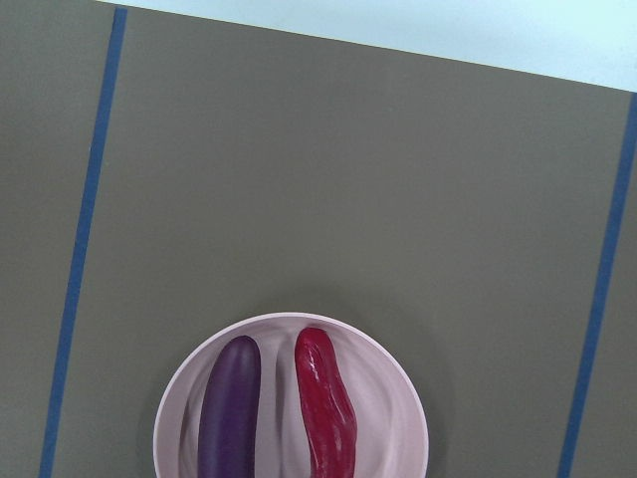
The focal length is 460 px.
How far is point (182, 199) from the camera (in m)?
0.36
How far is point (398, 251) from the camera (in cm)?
35.9
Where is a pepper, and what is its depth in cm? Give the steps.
Location: (325, 405)
Opposite edges: (300, 406), (350, 399)
Apparent size = √((350 - 300)² + (406 - 399)²) = 50 px
True size ≈ 3.6 cm
Depth = focal length · true size / apparent size = 460 · 3.6 / 50 = 33.1 cm
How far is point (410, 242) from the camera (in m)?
0.36
